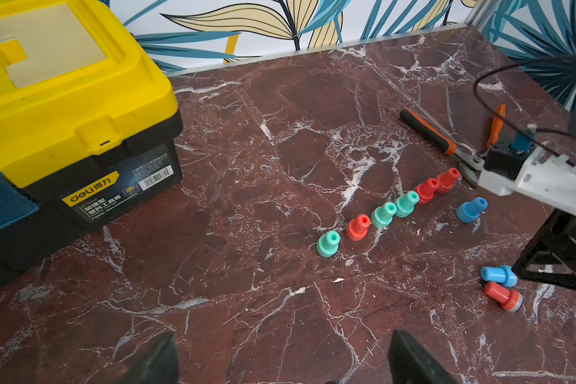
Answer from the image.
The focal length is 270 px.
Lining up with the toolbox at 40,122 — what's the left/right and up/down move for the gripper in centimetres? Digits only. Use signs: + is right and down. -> [-18.7, -3.6]
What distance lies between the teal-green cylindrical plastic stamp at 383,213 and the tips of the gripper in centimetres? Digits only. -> 30.5
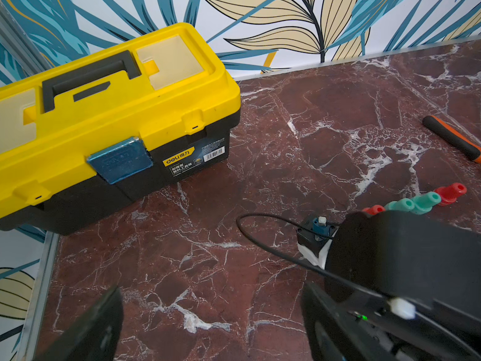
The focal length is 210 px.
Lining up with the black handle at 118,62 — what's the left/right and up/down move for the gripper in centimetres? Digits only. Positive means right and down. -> [-13.3, -8.8]
